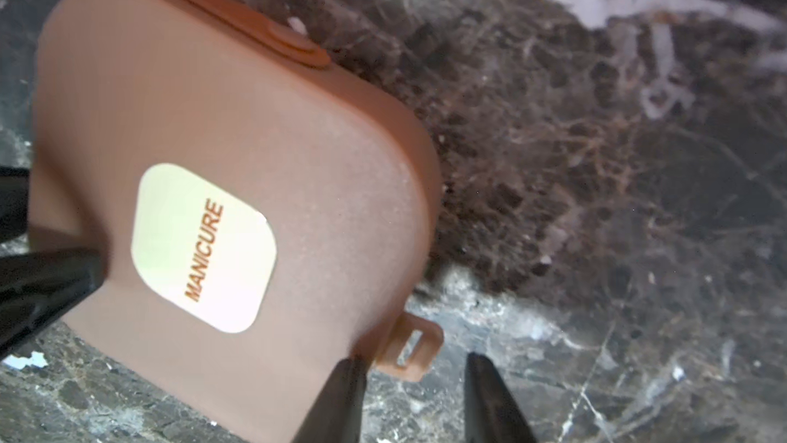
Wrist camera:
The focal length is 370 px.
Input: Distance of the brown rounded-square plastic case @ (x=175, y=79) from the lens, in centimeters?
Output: Somewhere near 8 cm.
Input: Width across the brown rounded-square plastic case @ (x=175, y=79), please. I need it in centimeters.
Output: It's about 12 cm across.
